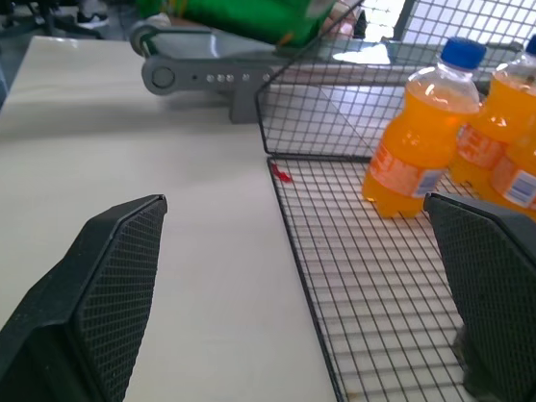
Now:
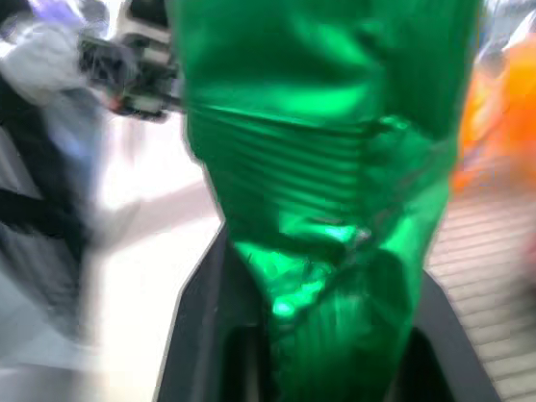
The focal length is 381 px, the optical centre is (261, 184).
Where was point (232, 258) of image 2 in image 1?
on the gripper
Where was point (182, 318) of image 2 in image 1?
on the gripper
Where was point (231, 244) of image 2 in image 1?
on the gripper
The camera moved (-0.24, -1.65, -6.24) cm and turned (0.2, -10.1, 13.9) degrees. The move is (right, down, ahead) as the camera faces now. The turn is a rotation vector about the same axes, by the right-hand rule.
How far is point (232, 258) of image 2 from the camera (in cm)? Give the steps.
Match in image 1: it moves with the camera, so can't triangulate
Depth: about 6.5 cm
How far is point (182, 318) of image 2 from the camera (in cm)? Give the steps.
Match in image 1: it moves with the camera, so can't triangulate
Depth: about 6.2 cm
